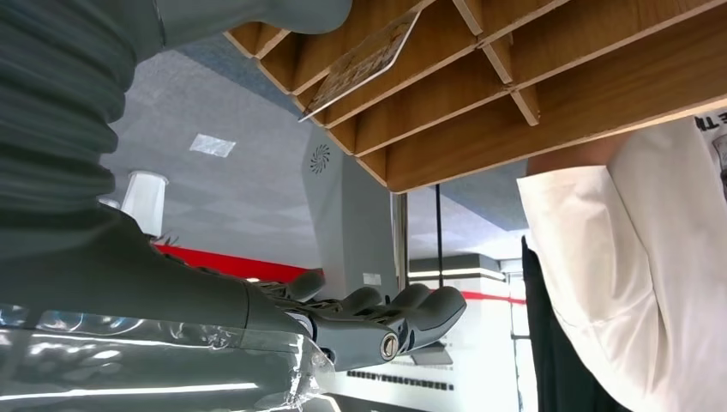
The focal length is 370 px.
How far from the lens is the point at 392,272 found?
42.56 inches
